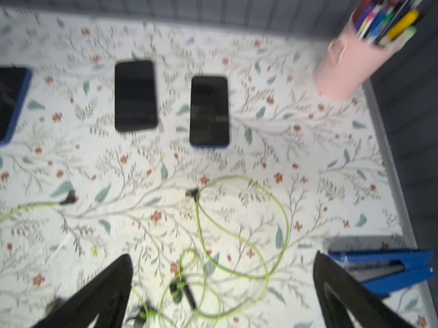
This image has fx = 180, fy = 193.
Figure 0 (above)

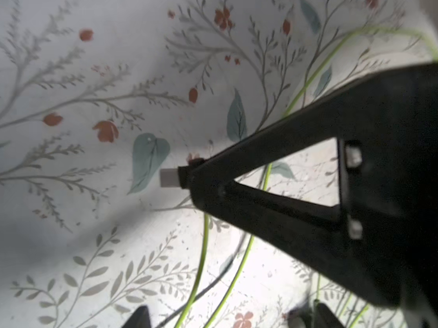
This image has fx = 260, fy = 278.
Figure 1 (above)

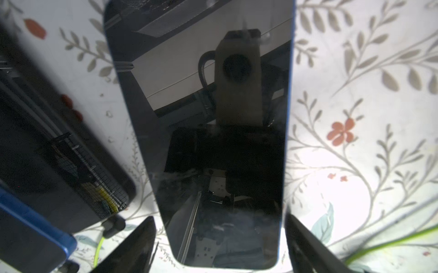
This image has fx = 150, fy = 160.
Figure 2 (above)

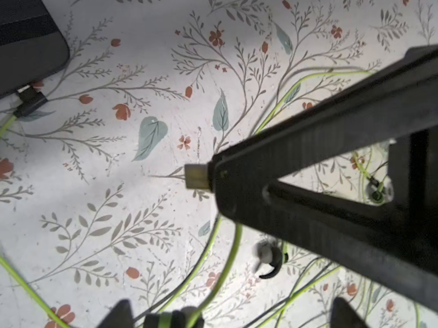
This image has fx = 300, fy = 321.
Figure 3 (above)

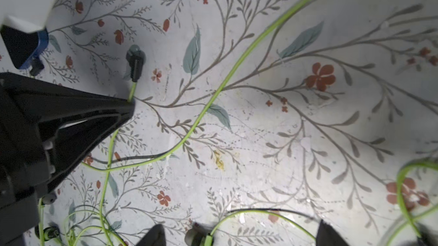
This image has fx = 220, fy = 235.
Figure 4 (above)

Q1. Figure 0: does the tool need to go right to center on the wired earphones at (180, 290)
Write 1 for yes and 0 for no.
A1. 0

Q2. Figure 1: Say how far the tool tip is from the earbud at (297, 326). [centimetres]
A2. 11.0

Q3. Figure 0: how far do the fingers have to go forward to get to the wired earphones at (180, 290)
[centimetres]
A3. 8.9

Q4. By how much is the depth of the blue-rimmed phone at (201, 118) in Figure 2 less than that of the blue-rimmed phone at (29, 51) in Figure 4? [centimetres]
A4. 15.5

